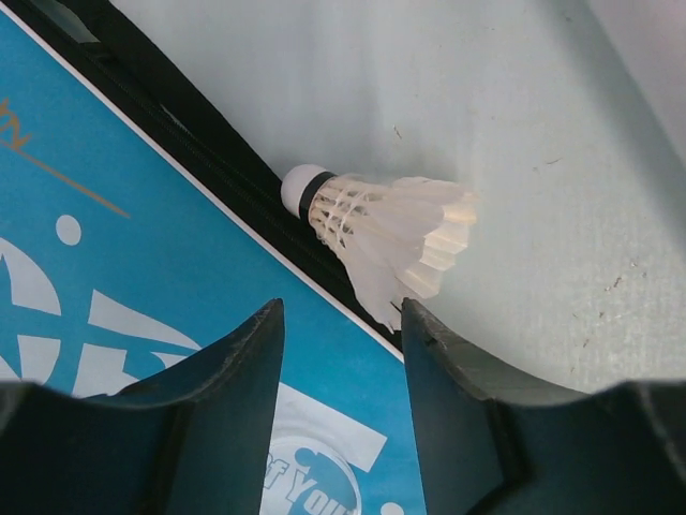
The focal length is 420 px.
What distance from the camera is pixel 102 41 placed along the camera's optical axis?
0.210 meters

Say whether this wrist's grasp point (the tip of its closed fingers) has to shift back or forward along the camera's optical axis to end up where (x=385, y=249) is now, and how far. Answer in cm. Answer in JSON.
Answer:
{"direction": "forward", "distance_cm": 2.0}

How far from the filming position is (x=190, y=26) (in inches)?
8.22

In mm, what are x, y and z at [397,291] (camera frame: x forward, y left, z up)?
(173, -21, -12)

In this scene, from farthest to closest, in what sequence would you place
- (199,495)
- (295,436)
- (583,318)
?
(295,436)
(583,318)
(199,495)

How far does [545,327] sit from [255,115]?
0.175 meters

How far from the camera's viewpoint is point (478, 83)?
0.183 m

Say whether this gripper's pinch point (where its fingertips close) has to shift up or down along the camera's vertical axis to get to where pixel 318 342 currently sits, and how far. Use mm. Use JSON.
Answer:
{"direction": "down", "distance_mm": 21}

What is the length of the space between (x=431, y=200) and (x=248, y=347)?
105 mm

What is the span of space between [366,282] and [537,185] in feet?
0.293

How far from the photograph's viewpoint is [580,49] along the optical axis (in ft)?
0.562

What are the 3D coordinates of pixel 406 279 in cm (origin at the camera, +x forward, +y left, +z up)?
(17.5, -2.5, -0.8)

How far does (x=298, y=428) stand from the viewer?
8.41 inches

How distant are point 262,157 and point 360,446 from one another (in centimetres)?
15.4

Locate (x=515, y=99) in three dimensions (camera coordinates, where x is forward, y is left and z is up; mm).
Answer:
(181, -73, 70)

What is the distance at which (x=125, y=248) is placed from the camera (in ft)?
0.680

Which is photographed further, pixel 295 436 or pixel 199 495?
pixel 295 436

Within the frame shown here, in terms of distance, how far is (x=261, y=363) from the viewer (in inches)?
4.34

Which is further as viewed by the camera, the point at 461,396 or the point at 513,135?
the point at 513,135

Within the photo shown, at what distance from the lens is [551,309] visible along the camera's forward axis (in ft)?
0.639

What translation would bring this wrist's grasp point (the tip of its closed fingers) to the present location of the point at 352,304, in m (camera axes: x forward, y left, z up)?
(0.036, -0.004, -0.001)

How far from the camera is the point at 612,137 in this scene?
0.175 m

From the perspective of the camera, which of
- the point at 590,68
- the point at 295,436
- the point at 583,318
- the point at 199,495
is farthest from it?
the point at 295,436

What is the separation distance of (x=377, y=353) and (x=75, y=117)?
0.178 meters

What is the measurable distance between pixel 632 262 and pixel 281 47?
189 mm

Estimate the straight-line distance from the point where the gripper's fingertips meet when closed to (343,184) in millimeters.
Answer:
53

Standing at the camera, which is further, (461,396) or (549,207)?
(549,207)
